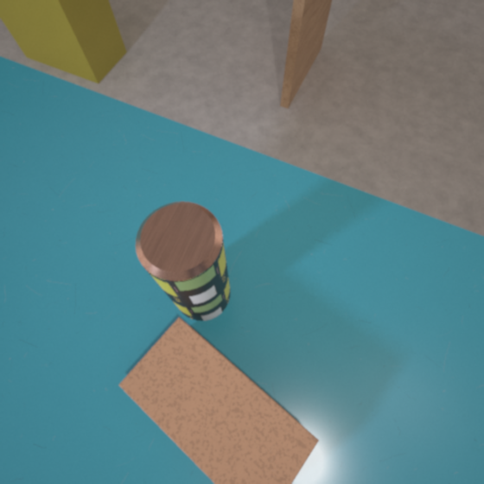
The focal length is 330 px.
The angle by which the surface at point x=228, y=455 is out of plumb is 90°.
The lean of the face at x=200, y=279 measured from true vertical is 1°.
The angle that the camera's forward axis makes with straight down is 24°.
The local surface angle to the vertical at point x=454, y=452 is 90°.
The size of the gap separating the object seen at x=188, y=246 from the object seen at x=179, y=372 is 0.3in.
